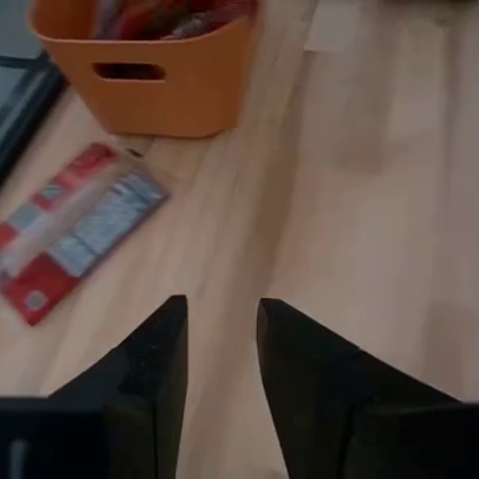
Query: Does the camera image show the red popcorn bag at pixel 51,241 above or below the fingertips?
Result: Above.
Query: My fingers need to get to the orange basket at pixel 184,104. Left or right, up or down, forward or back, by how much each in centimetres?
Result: Left 1.6 centimeters; up 4.2 centimeters; forward 28.8 centimeters.
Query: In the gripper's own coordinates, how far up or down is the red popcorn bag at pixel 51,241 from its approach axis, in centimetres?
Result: Down 6.7 centimeters.
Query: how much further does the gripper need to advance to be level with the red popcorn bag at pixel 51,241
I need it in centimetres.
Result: 24.5 centimeters.
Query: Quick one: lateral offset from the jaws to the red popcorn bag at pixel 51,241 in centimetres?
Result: Left 12.7 centimeters.
